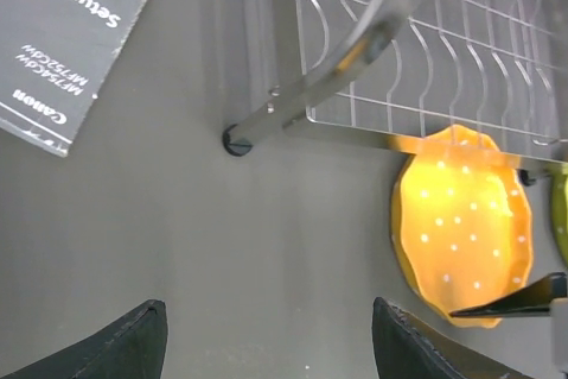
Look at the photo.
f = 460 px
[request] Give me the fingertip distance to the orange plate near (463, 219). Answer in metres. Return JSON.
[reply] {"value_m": 0.372}
